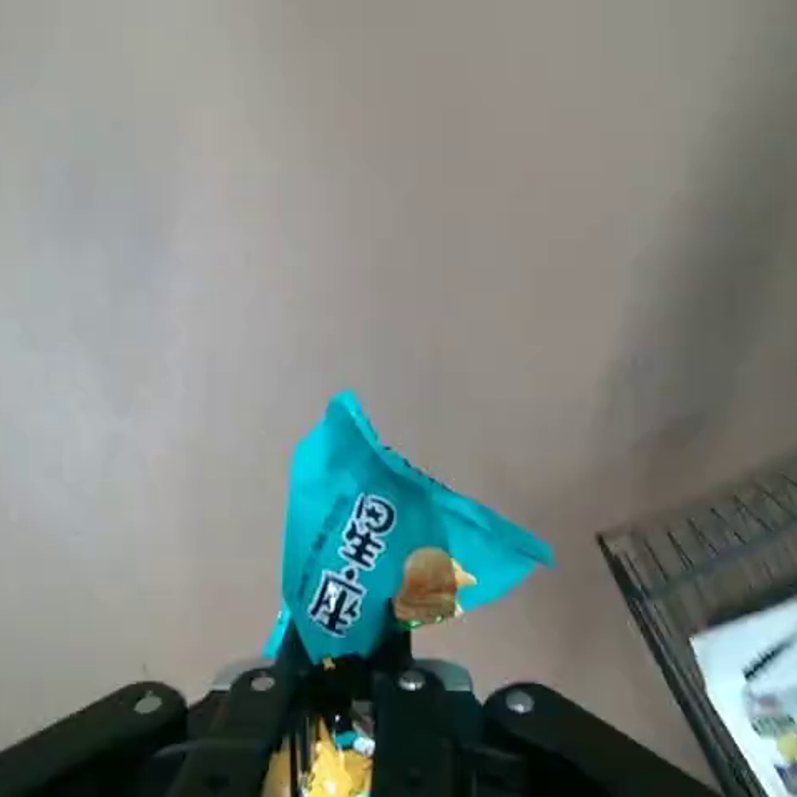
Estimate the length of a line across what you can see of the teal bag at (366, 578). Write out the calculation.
Physical size ~ 4.1 cm
Edges: (309, 654), (440, 483)
Apparent size = sqrt((440 - 309)**2 + (654 - 483)**2) = 215 px
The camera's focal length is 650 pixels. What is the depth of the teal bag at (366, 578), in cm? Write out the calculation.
Depth = focal length * physical size / apparent size = 650 * 4.1 / 215 = 12.4 cm
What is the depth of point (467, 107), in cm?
31.5
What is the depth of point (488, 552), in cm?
13.0
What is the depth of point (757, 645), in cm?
32.5
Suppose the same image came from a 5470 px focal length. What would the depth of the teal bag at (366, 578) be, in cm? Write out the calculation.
Depth = focal length * physical size / apparent size = 5470 * 4.1 / 215 = 104.3 cm
